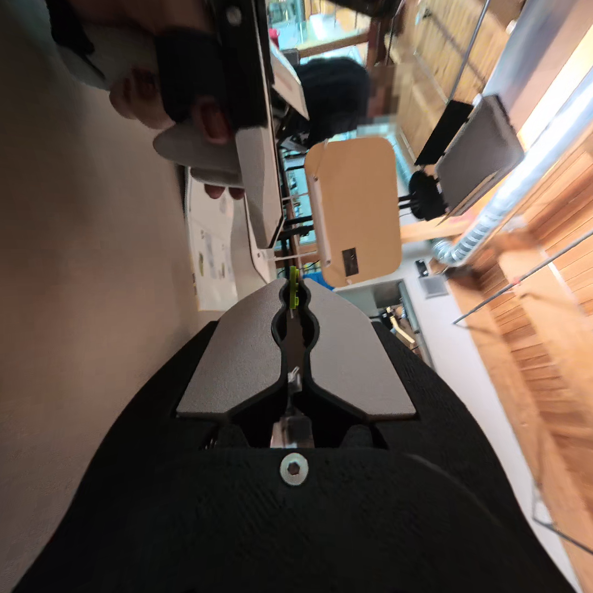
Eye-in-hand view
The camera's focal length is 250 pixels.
How far is pixel (561, 401) located from pixel (128, 168)? In inches, please.
=> 173.9 inches
What is the distance between pixel (115, 224) and pixel (384, 237), measured point to point? In inches, please.
=> 24.3 inches
Has pixel (384, 237) got more than 40 inches of space between it and the camera?
=> no
Pixel (561, 401) further away than pixel (115, 224)?
=> yes
Can you tell how far pixel (472, 12) is from the camera? In inches, please.
=> 122.5 inches
Out of pixel (128, 168) and pixel (518, 397), which one is the farther away?
=> pixel (518, 397)
I want to know how far pixel (157, 278) is from the camera. In inches, please.
=> 7.4 inches
